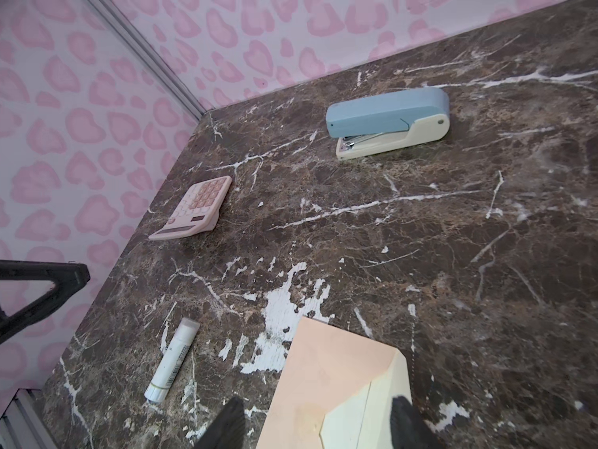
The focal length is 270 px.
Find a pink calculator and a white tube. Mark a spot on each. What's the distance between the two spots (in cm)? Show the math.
Pink calculator: at (195, 216), depth ≈ 47.2 cm
White tube: at (157, 389), depth ≈ 33.6 cm
Difference across the image ≈ 21.5 cm
Depth difference = 47.2 - 33.6 = 13.6 cm
Distance = sqrt(difference across the image^2 + depth difference^2) = sqrt(21.5^2 + 13.6^2) = 25.4 cm
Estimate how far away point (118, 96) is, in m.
0.646
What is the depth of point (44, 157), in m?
0.548
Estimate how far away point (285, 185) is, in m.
0.434
